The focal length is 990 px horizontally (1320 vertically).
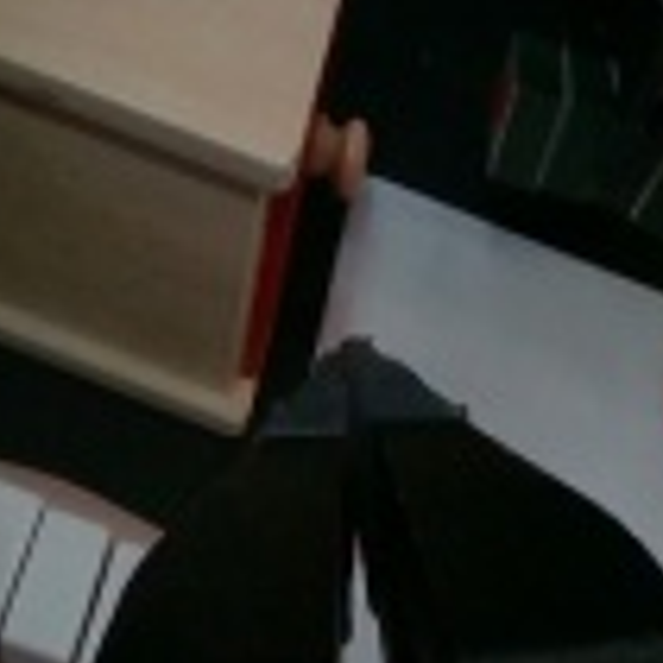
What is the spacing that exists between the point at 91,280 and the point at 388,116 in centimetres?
17.9

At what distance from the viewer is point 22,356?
358 millimetres

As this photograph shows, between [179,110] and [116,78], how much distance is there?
20 millimetres

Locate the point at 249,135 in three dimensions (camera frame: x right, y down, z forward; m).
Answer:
(-0.024, -0.043, 0.285)

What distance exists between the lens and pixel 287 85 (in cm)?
29.9

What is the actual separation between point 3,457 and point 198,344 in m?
0.073

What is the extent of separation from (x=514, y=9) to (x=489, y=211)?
0.397 feet

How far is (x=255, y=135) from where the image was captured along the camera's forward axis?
0.937 feet

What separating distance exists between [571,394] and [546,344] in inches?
0.78

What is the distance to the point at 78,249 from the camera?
327 millimetres

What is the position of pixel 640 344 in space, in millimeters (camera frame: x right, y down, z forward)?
(130, 4, 422)

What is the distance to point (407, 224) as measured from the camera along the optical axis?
428 millimetres

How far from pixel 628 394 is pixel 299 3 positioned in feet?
0.610

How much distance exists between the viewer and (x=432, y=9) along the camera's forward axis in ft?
1.667

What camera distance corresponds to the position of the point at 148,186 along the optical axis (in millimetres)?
302

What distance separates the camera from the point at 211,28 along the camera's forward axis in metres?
0.304

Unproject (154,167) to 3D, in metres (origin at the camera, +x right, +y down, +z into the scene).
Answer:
(-0.053, -0.037, 0.297)

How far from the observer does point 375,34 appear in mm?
490
